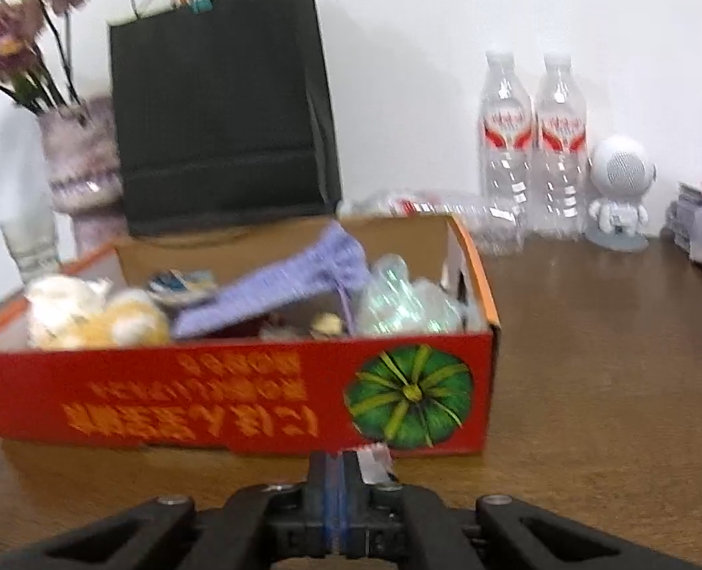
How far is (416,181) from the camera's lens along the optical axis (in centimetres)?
62.7

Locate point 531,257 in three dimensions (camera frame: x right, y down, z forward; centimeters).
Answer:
(19.5, -3.3, 51.3)

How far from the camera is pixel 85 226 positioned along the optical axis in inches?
24.02

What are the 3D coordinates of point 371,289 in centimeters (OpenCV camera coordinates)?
(1.2, 0.2, 30.1)

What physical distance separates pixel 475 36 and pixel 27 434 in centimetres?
61.0

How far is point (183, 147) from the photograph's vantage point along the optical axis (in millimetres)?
542

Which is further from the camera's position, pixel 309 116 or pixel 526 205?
pixel 526 205

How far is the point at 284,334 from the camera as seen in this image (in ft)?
1.031

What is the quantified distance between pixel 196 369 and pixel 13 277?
2.706ft

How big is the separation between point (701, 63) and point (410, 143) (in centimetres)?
42.0

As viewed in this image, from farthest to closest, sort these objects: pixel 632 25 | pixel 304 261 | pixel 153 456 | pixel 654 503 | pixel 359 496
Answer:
pixel 632 25
pixel 304 261
pixel 153 456
pixel 654 503
pixel 359 496

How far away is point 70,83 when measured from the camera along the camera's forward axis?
0.523 metres

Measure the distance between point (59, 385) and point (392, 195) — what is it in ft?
1.367

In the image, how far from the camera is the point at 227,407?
0.775 ft

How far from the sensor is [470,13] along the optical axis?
0.532 metres

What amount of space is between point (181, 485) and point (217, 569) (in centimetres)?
19.7

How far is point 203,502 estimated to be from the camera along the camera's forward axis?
220 mm

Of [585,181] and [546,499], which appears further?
[585,181]

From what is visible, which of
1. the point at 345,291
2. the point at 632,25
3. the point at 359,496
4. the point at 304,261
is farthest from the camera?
the point at 632,25

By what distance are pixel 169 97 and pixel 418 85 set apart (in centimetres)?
29.8

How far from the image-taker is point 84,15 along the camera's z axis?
60.1 cm

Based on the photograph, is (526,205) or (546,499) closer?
(546,499)

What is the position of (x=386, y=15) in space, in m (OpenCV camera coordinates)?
(0.046, -0.338, 0.553)
